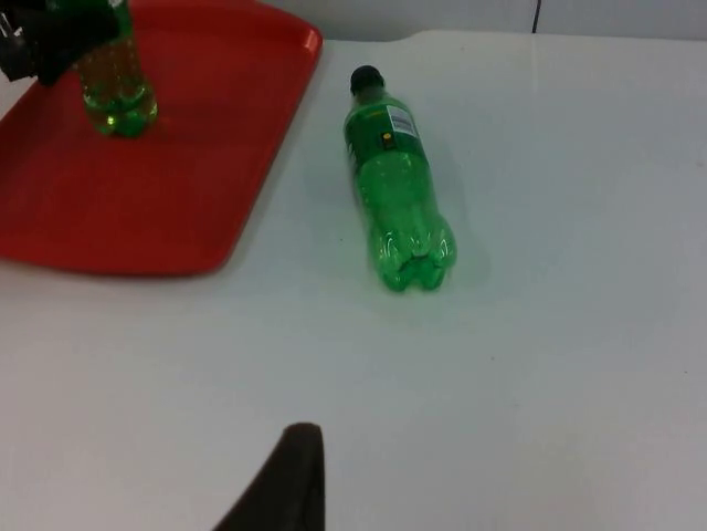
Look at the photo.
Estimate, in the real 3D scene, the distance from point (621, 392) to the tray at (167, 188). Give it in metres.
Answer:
Best guess: 0.385 metres.
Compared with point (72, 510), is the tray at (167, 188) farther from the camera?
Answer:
Yes.
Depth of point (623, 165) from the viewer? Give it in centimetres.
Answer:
Depth: 57.4 centimetres.
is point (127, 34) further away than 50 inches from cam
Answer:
No.
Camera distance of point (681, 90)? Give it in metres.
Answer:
About 0.639 metres from the camera.
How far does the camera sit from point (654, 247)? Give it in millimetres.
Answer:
The camera is 514 millimetres from point (654, 247).
